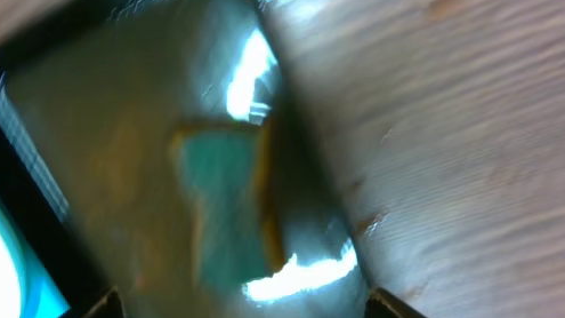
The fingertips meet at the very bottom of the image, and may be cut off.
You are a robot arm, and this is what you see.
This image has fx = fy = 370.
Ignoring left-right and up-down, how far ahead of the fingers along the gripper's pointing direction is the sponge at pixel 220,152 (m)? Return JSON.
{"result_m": 0.134}
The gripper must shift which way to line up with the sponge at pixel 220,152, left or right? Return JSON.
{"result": "left"}
